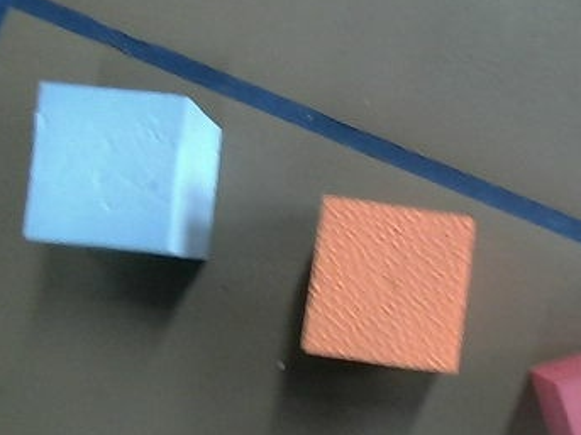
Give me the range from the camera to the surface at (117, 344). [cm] 37.0
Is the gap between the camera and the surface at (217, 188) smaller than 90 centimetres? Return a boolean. True
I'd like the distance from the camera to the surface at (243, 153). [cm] 37.0
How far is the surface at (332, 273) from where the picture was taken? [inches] 11.7
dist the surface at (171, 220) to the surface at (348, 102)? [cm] 10.4
